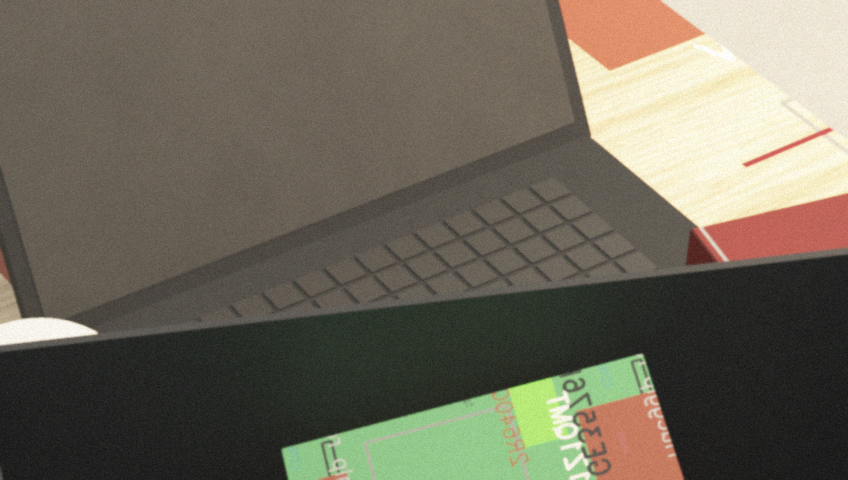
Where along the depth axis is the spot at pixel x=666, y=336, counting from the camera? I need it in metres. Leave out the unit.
1.15
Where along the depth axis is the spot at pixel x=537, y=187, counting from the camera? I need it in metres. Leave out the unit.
1.52
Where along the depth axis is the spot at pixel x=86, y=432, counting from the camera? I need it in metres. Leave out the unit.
1.11
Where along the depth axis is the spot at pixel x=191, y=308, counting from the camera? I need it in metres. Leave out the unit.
1.43
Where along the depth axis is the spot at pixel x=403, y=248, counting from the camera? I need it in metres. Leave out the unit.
1.47
